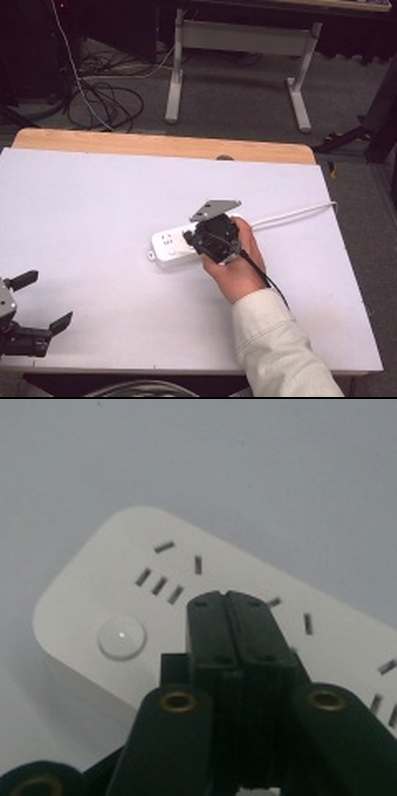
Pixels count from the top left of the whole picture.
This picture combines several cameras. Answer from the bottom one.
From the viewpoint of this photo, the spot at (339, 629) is 14.6 centimeters away.
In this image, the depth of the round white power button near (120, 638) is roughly 13.5 centimeters.
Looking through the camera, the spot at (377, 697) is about 13.7 centimeters away.
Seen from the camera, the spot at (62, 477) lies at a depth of 20.6 centimeters.
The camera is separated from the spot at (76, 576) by 14.5 centimeters.
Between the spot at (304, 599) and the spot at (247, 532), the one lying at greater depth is the spot at (247, 532).
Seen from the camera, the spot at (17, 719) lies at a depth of 15.2 centimeters.
